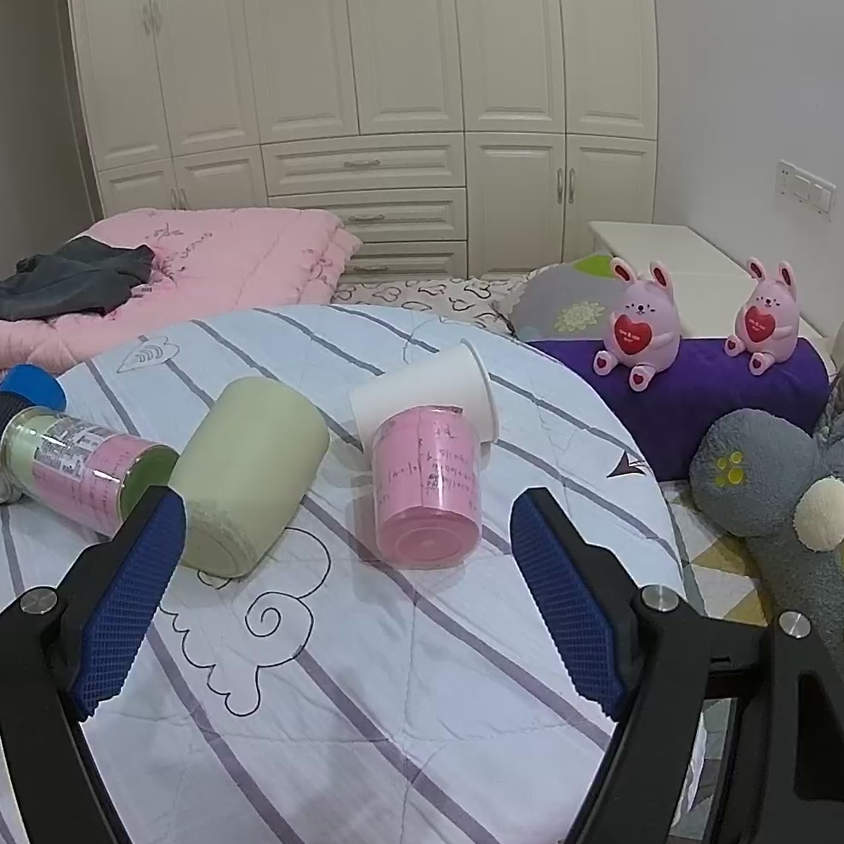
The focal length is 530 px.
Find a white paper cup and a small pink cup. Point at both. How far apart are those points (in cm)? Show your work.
White paper cup: pixel (430, 392), depth ≈ 32.3 cm
Small pink cup: pixel (428, 496), depth ≈ 25.3 cm
Gap across the image ≈ 4.9 cm
Depth gap = 32.3 - 25.3 = 7.0 cm
Total distance = √(gap across the image² + depth gap²) = √(4.9² + 7.0²) = 8.5 cm
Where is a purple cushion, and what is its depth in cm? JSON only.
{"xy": [686, 396], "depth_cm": 62.5}
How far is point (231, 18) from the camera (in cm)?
169.9
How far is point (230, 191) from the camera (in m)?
2.076
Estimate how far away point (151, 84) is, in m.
1.862
